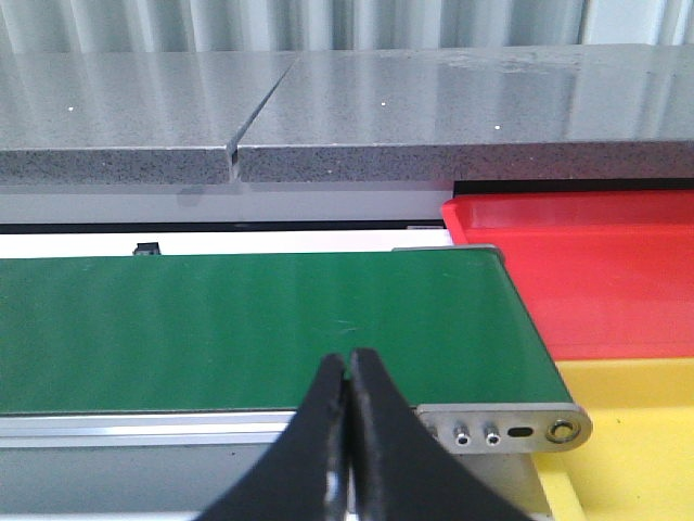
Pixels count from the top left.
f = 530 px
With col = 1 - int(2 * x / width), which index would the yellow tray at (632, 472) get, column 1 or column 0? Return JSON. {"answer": "column 0"}
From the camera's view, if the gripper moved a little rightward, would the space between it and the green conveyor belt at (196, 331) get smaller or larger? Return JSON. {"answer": "larger"}
